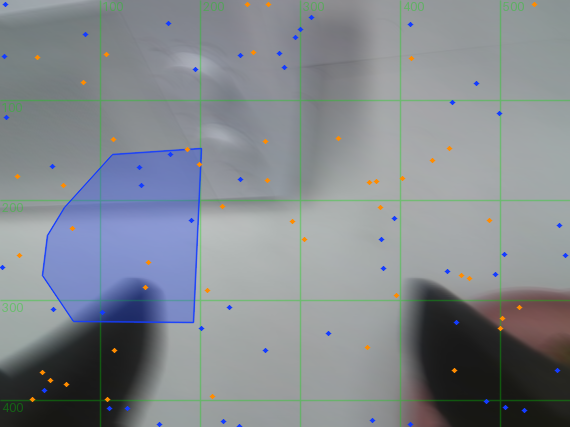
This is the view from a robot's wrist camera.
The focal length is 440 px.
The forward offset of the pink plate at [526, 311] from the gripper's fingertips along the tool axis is 0.196 meters.
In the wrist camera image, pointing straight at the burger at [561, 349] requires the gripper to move down.
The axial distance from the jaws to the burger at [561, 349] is 0.138 meters.
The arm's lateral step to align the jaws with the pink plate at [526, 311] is 0.197 meters right.
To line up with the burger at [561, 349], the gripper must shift right.
